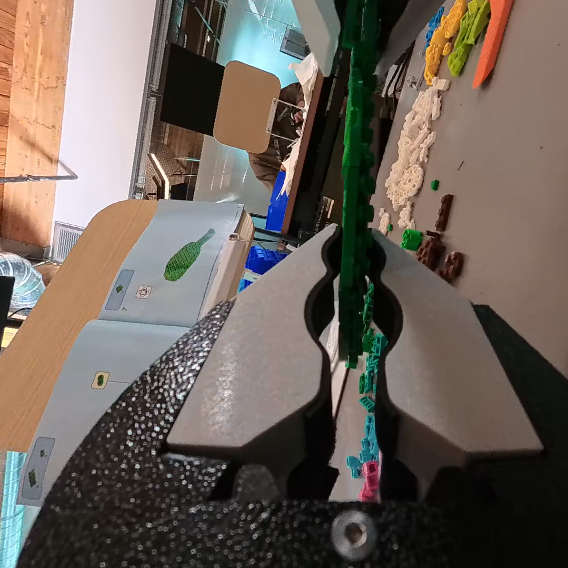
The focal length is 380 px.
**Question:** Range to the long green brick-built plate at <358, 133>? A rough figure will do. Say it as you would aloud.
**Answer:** One hundred one millimetres.

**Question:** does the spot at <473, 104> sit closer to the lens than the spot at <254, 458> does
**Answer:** No.

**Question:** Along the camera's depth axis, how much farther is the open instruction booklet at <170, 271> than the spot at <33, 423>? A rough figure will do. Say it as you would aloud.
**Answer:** Sixty-seven millimetres.

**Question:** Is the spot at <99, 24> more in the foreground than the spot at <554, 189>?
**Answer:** No.

